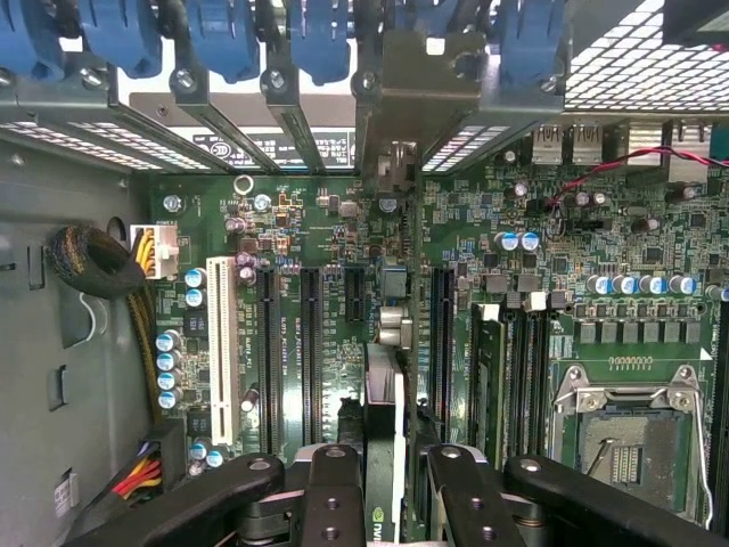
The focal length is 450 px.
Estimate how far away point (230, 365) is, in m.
0.204
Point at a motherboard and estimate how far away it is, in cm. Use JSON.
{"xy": [480, 227], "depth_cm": 21.2}
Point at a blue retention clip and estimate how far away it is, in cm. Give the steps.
Position in the image: (318, 34)
Edge pixels: (290, 43), (346, 42)
Apparent size = √((346 - 290)² + (43 - 42)²) = 56 px
Actual size ≈ 1.1 cm
Distance from the camera = focal length · actual size / apparent size = 450 · 1.1 / 56 = 8.8 cm
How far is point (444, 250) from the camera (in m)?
0.212
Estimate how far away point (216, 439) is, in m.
0.203
